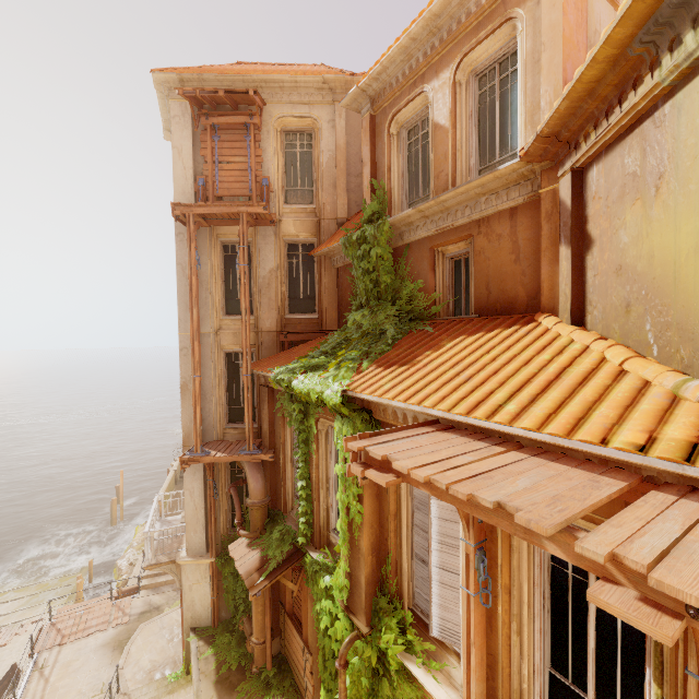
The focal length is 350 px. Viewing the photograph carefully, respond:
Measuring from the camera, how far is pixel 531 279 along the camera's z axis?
6.37 m

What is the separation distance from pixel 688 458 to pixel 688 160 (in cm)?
273

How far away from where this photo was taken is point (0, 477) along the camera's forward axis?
50.6 metres

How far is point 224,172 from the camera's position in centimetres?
1180

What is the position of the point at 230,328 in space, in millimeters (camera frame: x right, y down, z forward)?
(-4161, -748, 12273)

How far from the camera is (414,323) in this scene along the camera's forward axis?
8422 millimetres

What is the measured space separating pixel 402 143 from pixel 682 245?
7.80 meters

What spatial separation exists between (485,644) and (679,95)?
656 centimetres

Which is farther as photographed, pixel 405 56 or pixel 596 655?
pixel 405 56

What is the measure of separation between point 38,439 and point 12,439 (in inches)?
222

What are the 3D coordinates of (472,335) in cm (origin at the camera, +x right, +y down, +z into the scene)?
(228, -25, 649)

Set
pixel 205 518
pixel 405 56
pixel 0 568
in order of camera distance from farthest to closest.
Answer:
pixel 0 568, pixel 205 518, pixel 405 56

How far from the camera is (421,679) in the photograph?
5461mm

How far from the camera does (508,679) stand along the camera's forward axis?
4.44m

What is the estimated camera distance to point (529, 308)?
6.42 metres

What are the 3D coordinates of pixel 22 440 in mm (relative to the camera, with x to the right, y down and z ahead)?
(-65223, 18184, 69688)

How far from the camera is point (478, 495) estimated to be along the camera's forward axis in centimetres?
270

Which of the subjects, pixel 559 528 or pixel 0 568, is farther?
pixel 0 568

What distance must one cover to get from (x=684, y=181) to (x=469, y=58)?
6.09 m

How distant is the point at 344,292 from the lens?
11.8 m

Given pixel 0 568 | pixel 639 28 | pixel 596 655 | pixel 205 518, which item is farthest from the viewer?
pixel 0 568

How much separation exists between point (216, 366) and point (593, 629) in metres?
11.3
